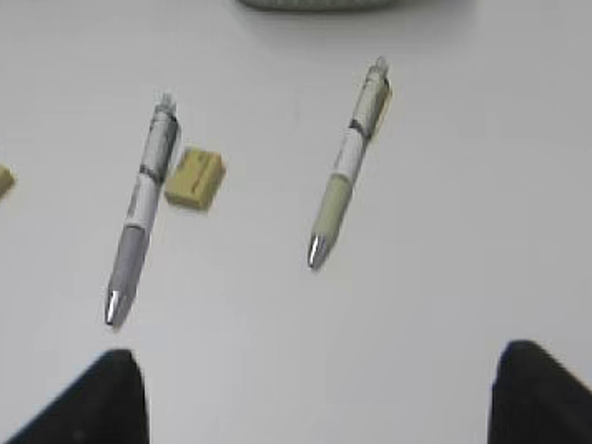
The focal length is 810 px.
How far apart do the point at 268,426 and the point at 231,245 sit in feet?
0.33

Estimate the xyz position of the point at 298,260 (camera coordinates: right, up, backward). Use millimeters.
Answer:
(1, -20, -418)

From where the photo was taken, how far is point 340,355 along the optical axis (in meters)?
0.39

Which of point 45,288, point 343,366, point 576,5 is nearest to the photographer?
point 343,366

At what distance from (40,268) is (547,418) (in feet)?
1.21

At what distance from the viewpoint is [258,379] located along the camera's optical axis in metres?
0.38

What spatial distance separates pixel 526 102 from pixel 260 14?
6.85 inches

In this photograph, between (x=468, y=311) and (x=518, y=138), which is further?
(x=518, y=138)

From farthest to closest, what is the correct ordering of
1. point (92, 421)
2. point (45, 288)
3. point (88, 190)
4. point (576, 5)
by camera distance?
point (576, 5), point (88, 190), point (45, 288), point (92, 421)

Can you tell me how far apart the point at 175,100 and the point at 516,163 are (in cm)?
19.9

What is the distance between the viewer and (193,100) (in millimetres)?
482

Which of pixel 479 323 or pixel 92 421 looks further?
pixel 479 323

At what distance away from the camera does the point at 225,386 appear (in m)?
0.38

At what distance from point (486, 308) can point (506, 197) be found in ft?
0.22

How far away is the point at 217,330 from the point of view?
1.312 ft

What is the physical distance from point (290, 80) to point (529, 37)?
147 millimetres

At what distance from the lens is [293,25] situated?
0.51 metres

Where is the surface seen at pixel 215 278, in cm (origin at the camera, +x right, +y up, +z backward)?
(-4.1, -2.9, -41.6)

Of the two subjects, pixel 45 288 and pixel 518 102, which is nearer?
pixel 45 288

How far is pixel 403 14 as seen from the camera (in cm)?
51.0

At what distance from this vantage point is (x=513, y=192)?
43.3cm

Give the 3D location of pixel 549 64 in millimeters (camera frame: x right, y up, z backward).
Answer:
(150, 93, -480)

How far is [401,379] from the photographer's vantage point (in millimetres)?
379
